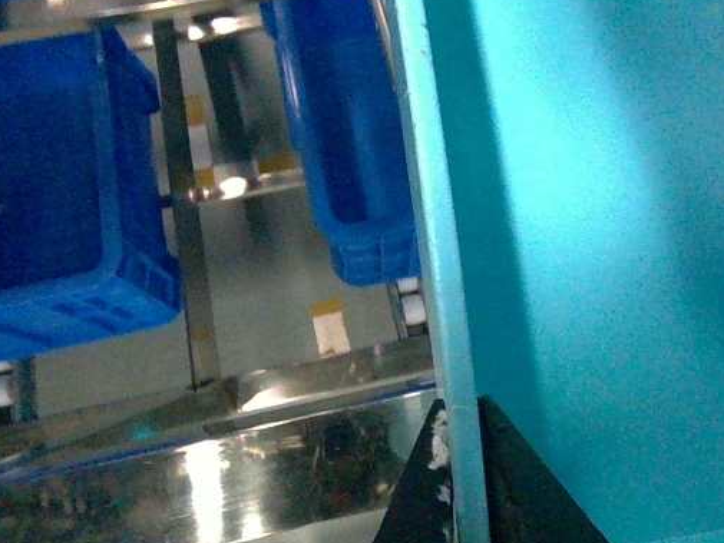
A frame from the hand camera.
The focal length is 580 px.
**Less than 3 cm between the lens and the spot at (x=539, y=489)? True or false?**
false

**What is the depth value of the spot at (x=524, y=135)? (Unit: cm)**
17.3

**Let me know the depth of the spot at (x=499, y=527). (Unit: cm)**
7.6

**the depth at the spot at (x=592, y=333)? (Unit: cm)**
16.3

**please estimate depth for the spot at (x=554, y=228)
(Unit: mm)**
168

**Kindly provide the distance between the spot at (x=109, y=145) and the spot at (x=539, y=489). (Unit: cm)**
54.9

